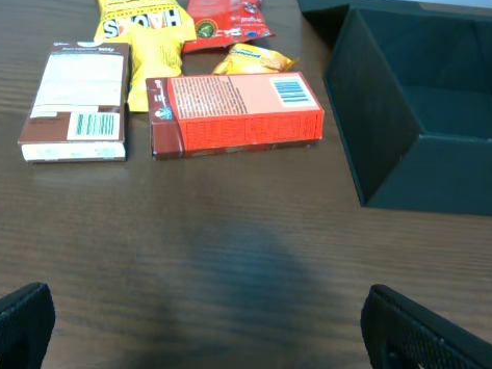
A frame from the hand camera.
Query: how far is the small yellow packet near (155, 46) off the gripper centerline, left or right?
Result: The lateral move that lines the hand up with the small yellow packet near (155, 46) is 4.9 cm to the left.
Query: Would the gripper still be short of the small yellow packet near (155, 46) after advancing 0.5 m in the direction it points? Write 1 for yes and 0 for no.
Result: 0
